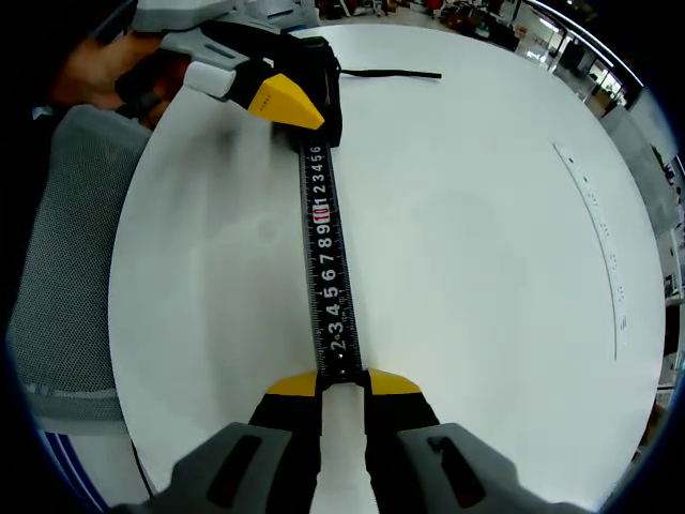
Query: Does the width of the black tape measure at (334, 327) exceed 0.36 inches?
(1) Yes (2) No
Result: (1) Yes
